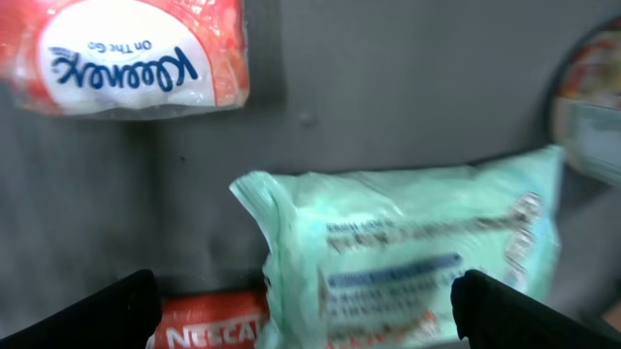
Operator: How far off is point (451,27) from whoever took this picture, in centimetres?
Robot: ~10.7 centimetres
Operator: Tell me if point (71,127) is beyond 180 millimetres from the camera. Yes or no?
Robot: no
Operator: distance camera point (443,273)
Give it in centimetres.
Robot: ~11.3 centimetres
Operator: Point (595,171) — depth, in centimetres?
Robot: ~11.8 centimetres
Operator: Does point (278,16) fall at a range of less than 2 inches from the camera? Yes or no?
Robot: no
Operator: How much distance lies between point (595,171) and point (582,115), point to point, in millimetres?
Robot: ~22 millimetres
